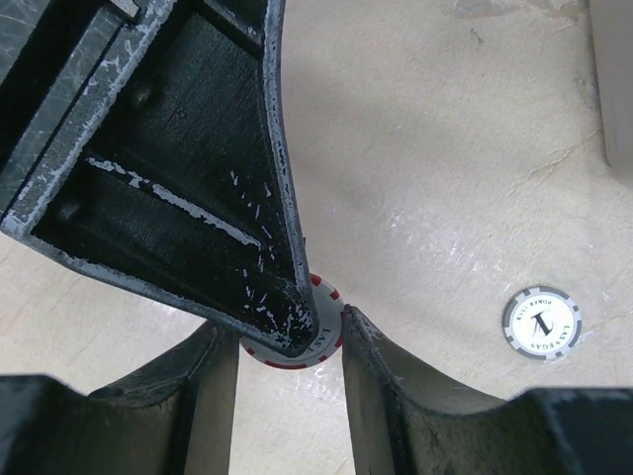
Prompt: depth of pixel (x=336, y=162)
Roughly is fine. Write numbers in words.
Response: twenty-four centimetres

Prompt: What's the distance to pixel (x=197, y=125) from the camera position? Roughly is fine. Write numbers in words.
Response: ten centimetres

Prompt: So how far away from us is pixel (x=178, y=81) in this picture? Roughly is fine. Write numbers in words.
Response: nine centimetres

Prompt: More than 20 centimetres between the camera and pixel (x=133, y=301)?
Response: yes

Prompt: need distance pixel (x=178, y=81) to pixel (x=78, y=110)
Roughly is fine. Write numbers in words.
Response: two centimetres

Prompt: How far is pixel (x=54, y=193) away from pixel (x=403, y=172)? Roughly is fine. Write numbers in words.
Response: nineteen centimetres

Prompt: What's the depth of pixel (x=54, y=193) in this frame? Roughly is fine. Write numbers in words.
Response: eight centimetres

